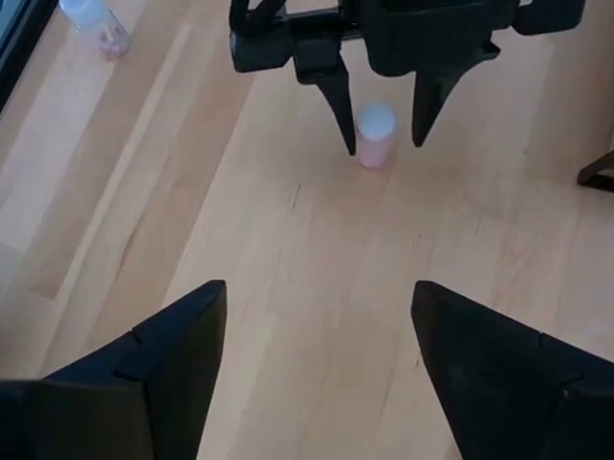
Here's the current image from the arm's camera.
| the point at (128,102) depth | 38.4cm |
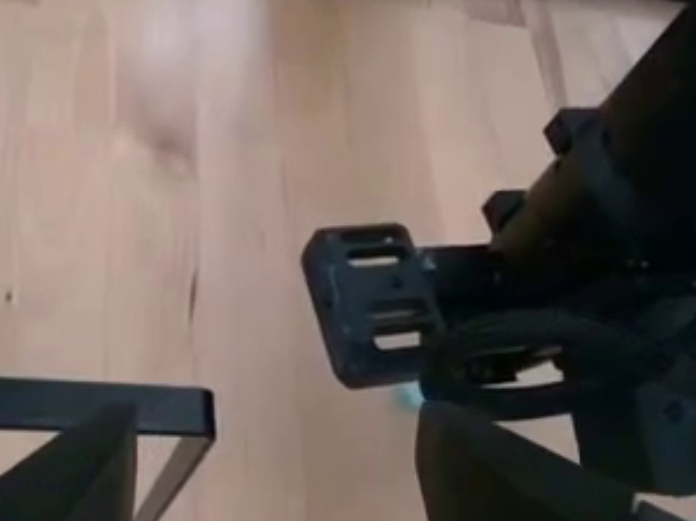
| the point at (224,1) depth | 47.7cm |
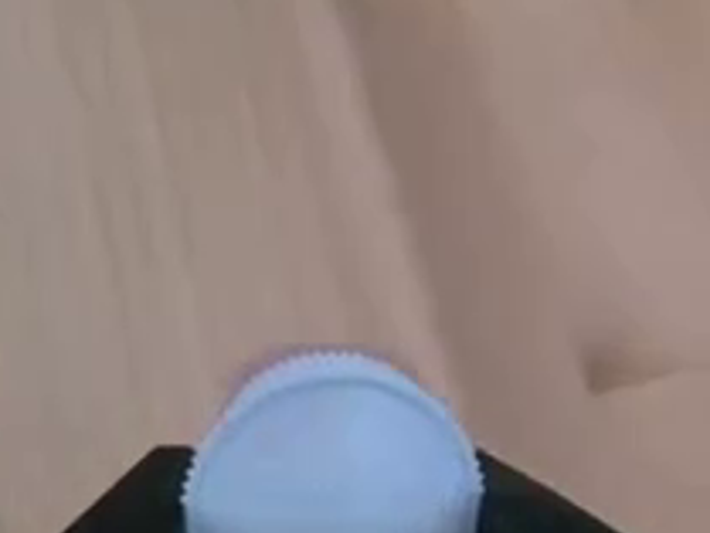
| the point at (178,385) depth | 21.8cm |
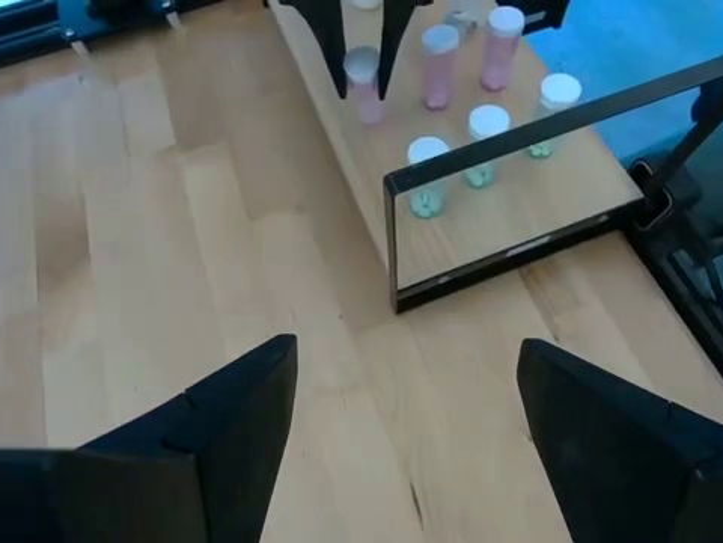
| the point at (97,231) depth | 43.9cm |
